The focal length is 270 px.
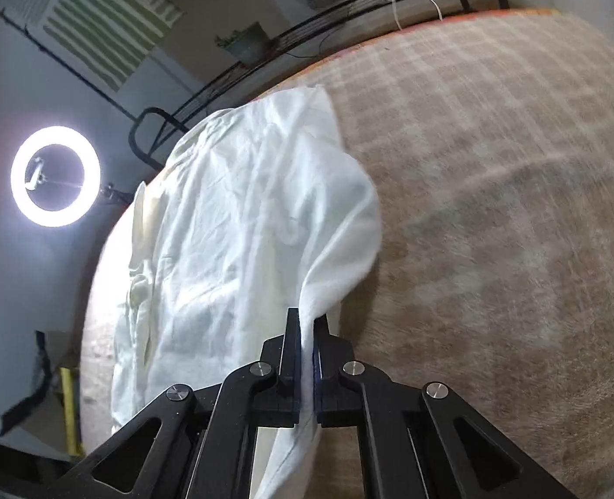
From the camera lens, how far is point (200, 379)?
0.540 feet

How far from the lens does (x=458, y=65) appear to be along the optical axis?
166 millimetres

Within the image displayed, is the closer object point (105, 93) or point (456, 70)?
point (456, 70)

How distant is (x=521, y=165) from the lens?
0.116 metres

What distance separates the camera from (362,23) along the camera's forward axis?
2.633 feet

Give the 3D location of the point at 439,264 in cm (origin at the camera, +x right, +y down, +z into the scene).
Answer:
(7.0, 0.8, 12.9)

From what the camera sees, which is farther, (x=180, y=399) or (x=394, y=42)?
(x=394, y=42)

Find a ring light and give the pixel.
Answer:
[55,174]

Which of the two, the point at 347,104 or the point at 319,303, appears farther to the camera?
the point at 347,104

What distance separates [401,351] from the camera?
122 mm

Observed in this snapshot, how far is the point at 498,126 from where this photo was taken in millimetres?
131

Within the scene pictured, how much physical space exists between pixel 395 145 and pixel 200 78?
1.311 meters

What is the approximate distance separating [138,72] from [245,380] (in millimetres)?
1511

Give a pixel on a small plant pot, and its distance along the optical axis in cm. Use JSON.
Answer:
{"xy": [245, 44], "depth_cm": 64.2}

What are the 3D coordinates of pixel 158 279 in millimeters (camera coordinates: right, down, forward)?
(-151, 31, 242)

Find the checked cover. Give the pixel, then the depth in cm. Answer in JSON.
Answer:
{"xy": [507, 241], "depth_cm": 11.1}

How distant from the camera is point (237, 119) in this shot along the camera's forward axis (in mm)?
293

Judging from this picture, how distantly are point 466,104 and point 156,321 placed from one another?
31.9 cm

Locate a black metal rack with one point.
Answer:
(354, 5)

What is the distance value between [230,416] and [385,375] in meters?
0.048

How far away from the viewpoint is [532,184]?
0.109 metres
